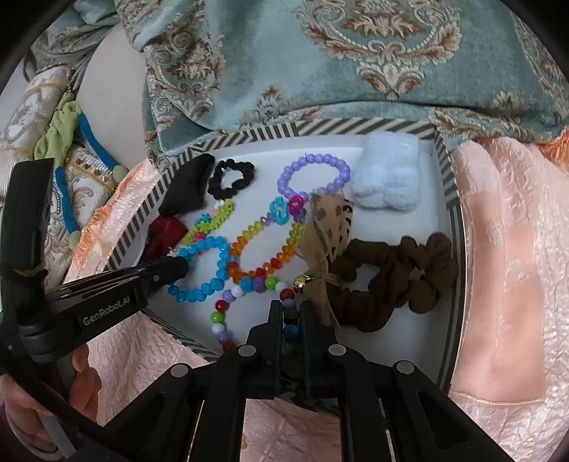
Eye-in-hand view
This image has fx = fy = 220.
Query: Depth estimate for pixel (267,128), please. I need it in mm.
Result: 224
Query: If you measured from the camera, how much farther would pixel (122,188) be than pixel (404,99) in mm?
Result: 266
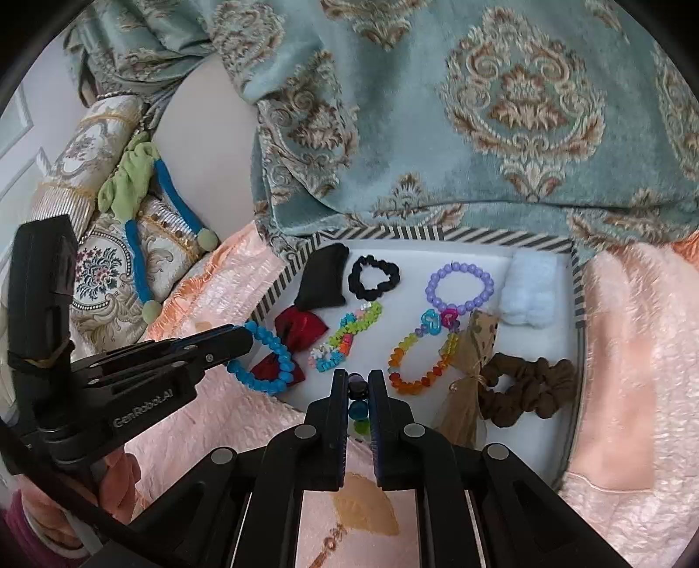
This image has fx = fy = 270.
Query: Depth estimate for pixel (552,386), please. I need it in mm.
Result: 141
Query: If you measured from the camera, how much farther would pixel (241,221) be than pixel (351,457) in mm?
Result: 459
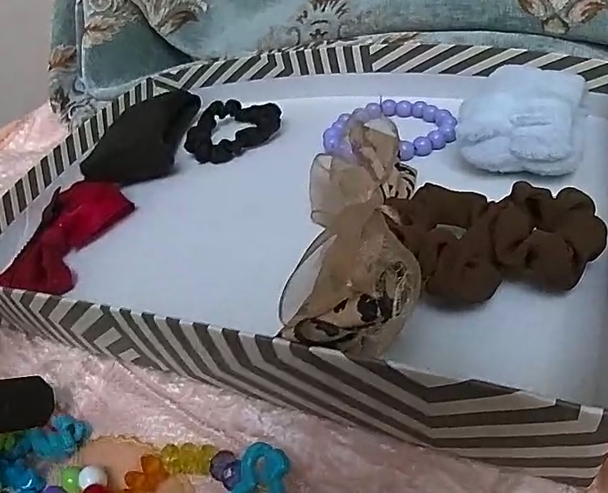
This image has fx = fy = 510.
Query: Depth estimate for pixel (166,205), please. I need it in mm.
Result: 274
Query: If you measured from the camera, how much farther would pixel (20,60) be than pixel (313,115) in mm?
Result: 297
